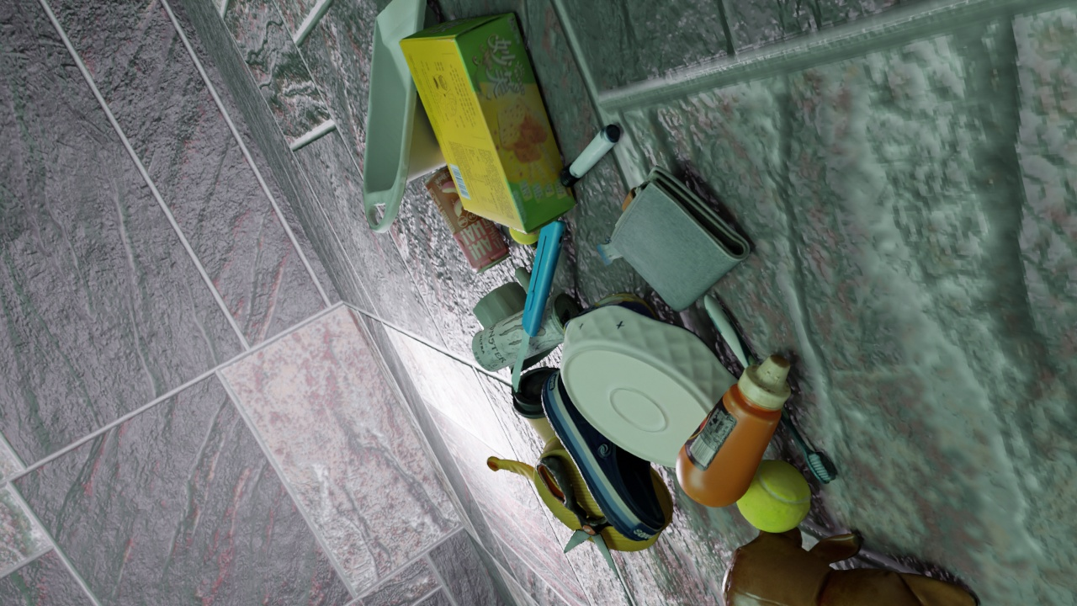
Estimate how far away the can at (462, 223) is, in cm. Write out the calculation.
Edges: (439, 169), (494, 266)
Physical size parallel to the image plane ≈ 15.1 cm
Size in pixels = √((494 − 439)² + (266 − 169)²) = 112 px
Focal length ≈ 770 px
Depth = focal length × physical size ÷ size in pixels = 770 × 15.1 ÷ 112 = 103.8 cm
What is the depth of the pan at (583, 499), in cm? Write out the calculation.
Edges: (486, 462), (671, 522)
Physical size parallel to the image plane ≈ 28.1 cm
Size in pixels = √((671 − 486)² + (522 − 462)²) = 194 px
Depth = focal length × physical size ÷ size in pixels = 770 × 28.1 ÷ 194 = 111.5 cm
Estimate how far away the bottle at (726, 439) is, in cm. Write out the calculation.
Edges: (790, 363), (687, 494)
Physical size parallel to the image plane ≈ 14.2 cm
Size in pixels = √((790 − 687)² + (494 − 363)²) = 167 px
Depth = focal length × physical size ÷ size in pixels = 770 × 14.2 ÷ 167 = 65.5 cm
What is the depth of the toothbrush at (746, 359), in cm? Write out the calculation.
Edges: (704, 297), (832, 481)
Physical size parallel to the image plane ≈ 19.3 cm
Size in pixels = √((832 − 704)² + (481 − 297)²) = 224 px
Depth = focal length × physical size ÷ size in pixels = 770 × 19.3 ÷ 224 = 66.3 cm
